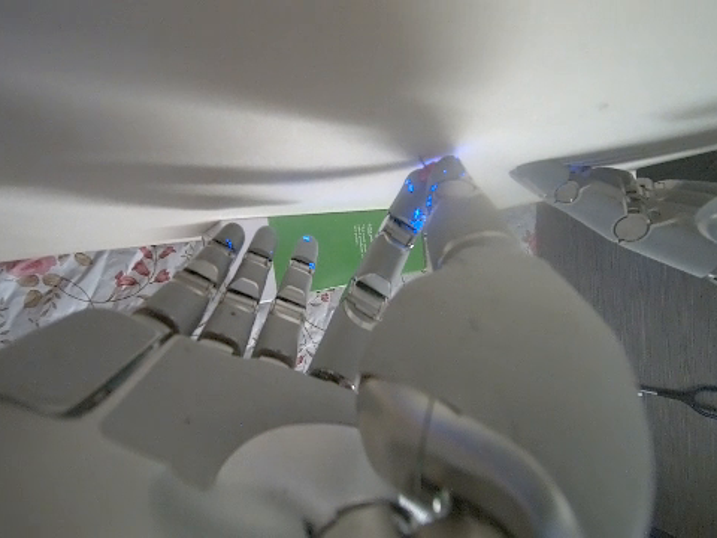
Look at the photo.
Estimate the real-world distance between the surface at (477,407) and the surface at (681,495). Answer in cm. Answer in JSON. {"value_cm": 265.7}
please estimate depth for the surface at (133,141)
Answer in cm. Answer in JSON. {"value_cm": 7.7}
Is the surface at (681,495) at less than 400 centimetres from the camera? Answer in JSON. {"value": true}
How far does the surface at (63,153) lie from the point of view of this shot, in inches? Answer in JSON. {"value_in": 3.0}
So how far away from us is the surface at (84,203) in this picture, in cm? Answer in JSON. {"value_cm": 12.5}
